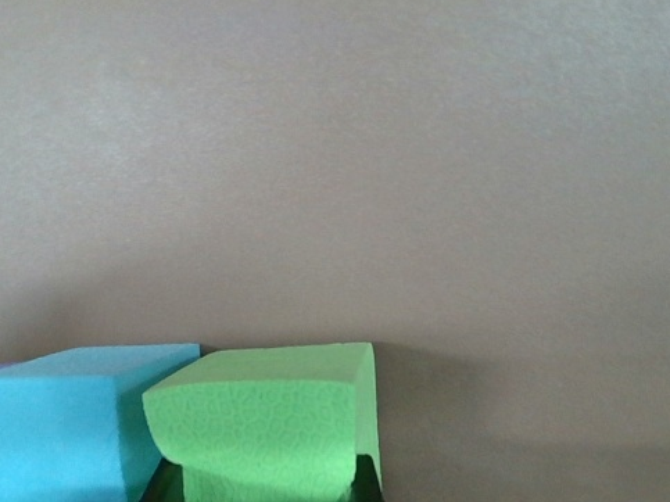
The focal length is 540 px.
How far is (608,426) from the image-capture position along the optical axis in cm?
18.4

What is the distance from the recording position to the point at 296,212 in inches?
7.83

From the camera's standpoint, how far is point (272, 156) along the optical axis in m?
0.198

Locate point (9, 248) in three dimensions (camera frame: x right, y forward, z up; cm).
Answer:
(-14.3, 22.6, 0.1)

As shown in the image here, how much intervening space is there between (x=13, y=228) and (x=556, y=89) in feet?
0.718

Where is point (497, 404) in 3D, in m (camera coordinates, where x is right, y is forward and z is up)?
(0.057, 0.191, -0.055)

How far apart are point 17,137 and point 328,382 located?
0.176 m

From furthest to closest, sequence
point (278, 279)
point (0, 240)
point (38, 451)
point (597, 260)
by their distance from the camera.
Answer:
point (0, 240)
point (278, 279)
point (597, 260)
point (38, 451)

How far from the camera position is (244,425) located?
0.452 ft

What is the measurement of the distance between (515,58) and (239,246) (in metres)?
0.115

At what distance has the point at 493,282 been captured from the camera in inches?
7.37

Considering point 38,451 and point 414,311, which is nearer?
point 38,451

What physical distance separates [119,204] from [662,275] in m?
0.196

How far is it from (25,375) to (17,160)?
10.3cm

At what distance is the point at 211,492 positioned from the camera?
13.9 cm

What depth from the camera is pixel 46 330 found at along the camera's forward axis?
22.6cm

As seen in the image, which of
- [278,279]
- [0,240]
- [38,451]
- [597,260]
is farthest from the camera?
[0,240]

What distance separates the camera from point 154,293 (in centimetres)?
21.3

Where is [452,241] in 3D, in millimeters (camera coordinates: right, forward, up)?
(40, 189, 3)

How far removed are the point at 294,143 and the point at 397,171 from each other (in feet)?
0.126

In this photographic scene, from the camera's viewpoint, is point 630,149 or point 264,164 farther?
point 264,164

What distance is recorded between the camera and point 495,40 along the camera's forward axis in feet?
0.591
